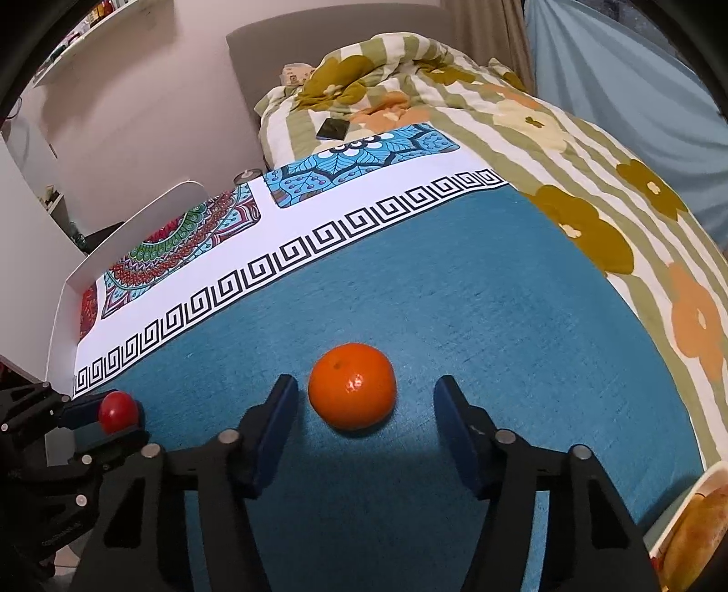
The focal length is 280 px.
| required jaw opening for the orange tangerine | 4 centimetres |
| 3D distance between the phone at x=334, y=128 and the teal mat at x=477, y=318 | 74 centimetres |
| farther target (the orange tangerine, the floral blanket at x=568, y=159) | The floral blanket |
